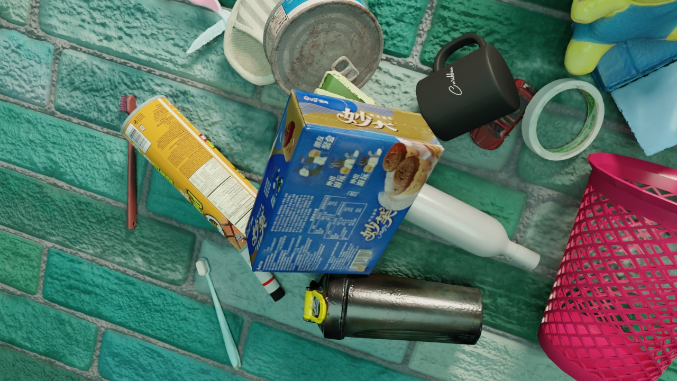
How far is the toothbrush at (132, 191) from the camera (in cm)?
68.0
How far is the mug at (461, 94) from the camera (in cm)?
55.1
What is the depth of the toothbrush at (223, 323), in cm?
71.0
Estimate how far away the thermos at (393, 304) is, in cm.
62.3
